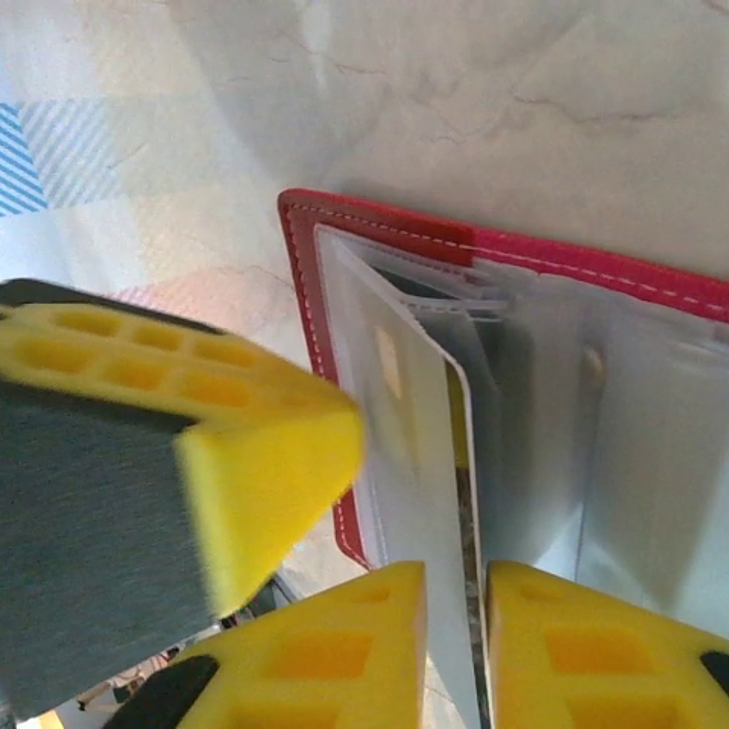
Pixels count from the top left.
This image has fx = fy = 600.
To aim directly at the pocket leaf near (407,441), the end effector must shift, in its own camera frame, up.
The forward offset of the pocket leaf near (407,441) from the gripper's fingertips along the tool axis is 0.02 meters.
